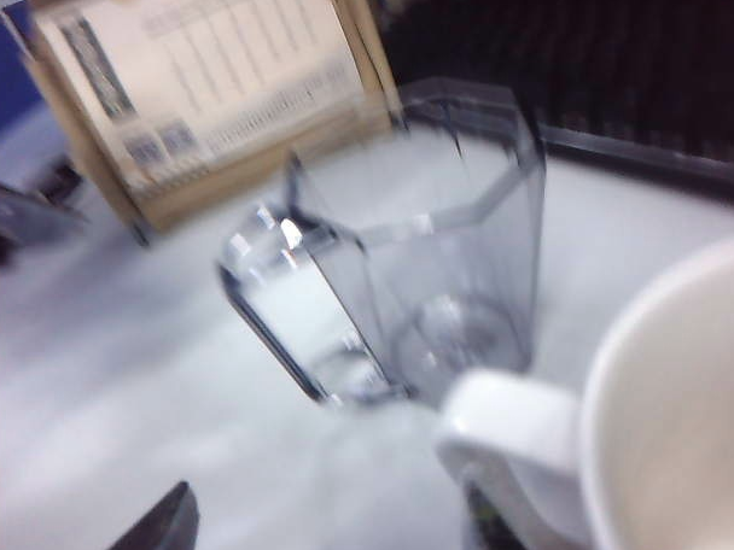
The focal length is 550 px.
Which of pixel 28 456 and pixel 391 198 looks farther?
pixel 391 198

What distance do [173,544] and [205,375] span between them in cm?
18.8

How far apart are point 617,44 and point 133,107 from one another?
0.916 feet

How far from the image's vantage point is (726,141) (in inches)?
9.11

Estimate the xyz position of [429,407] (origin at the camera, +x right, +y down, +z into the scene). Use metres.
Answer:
(0.025, 0.053, 0.219)

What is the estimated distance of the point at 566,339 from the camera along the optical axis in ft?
0.732

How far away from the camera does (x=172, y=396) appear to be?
0.262 metres

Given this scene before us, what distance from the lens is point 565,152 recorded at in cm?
29.0

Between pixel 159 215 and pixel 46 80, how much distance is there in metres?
0.097

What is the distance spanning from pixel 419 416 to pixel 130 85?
10.24 inches

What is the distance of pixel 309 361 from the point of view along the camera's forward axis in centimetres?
25.3

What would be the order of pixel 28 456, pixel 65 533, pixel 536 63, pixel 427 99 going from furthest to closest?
pixel 427 99, pixel 536 63, pixel 28 456, pixel 65 533

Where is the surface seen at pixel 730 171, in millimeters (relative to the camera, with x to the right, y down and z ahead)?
(155, -44, 231)

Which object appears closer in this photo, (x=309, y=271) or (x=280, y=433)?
(x=280, y=433)

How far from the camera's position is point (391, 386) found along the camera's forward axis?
227mm

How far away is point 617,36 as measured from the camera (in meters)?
0.298

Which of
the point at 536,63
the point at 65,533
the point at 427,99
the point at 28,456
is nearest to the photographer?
the point at 65,533

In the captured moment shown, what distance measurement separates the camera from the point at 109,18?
321mm

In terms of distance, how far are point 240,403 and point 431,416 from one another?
0.286 feet

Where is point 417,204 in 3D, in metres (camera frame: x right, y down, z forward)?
(0.029, -0.041, 0.314)

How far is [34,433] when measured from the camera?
0.885 feet

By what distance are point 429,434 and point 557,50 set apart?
0.230m

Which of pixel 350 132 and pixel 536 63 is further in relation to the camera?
pixel 350 132
